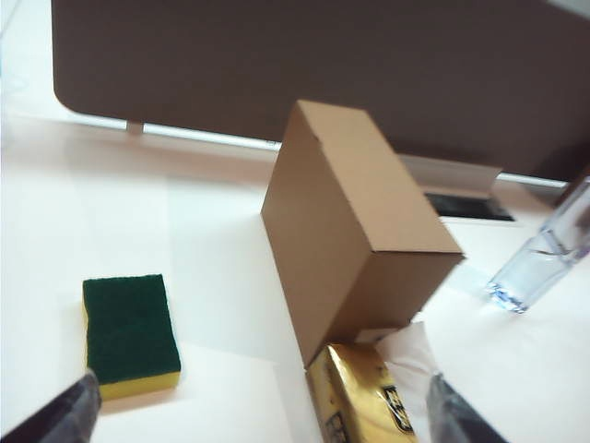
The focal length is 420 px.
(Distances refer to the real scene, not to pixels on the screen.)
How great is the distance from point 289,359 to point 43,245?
273mm

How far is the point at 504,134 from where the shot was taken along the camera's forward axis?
79.4cm

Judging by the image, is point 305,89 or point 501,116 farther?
point 501,116

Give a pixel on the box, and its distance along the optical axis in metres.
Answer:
(356, 222), 0.337 metres

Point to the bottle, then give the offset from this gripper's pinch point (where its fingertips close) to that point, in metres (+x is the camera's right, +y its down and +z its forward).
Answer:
[543,257], offset (0.321, 0.008, 0.451)

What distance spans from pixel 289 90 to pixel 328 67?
65mm

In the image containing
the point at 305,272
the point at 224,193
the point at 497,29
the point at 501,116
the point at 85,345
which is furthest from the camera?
the point at 501,116

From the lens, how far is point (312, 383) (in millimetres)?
395

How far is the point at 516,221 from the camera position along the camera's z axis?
0.820 metres

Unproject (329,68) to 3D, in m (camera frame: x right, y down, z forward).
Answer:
(0.039, -0.223, 0.607)

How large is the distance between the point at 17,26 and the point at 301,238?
0.690m

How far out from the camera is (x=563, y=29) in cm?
66.0

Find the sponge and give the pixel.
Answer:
(131, 333)

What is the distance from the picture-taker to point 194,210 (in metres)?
0.537

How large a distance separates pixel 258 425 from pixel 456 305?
0.329m

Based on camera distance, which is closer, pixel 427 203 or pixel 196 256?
pixel 427 203

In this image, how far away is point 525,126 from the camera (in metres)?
0.793

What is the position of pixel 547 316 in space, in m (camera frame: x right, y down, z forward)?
(0.361, 0.138, 0.622)

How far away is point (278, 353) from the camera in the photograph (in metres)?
0.423

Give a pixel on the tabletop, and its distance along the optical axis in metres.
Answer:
(212, 250), 0.496 metres

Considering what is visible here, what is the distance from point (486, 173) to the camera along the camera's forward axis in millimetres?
835

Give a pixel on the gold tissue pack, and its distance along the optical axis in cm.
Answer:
(359,402), 34.5 cm
